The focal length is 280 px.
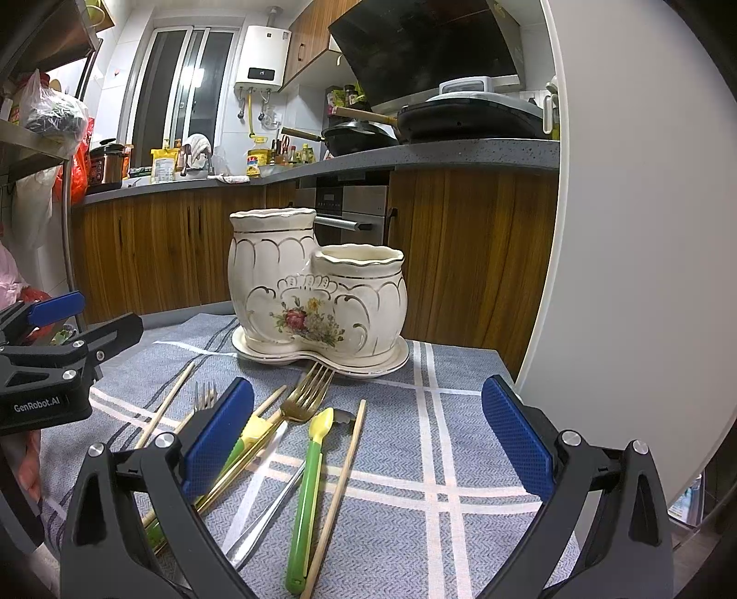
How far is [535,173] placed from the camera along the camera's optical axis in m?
0.339

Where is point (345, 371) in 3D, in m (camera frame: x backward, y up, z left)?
(-0.248, -0.062, 0.018)

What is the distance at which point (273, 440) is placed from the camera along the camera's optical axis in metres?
0.189

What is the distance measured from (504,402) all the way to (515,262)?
14.92 inches

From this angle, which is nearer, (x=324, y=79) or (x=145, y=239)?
(x=145, y=239)

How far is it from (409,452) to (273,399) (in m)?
0.124

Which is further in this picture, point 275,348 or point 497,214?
point 497,214

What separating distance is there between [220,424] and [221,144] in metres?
2.141

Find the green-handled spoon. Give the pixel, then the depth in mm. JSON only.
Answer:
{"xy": [307, 483], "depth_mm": 145}

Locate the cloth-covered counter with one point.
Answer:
(460, 543)

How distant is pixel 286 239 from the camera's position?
23.3 cm

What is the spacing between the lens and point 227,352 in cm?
29.5

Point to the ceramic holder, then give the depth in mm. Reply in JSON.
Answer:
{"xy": [318, 294], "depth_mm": 238}

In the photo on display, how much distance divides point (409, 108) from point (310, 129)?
5.225ft

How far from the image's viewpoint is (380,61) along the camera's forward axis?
1009 mm

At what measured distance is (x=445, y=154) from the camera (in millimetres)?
446

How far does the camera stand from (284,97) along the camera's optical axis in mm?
1678

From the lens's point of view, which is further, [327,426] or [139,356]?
[139,356]

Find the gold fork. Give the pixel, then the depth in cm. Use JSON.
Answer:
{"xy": [297, 405], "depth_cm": 22.3}

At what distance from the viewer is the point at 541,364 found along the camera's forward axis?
284 millimetres

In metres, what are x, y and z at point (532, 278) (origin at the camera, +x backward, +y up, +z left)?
(-0.382, 0.037, -0.257)
